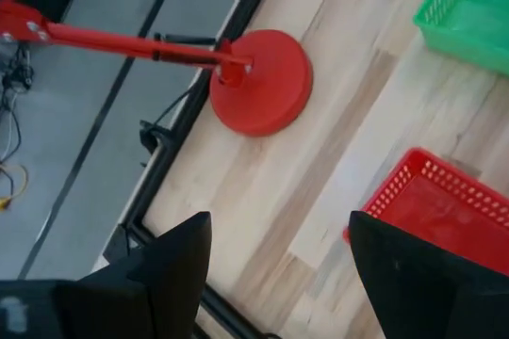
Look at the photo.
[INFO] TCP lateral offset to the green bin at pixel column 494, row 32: 243 millimeters right.
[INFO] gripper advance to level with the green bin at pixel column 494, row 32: 257 millimeters.
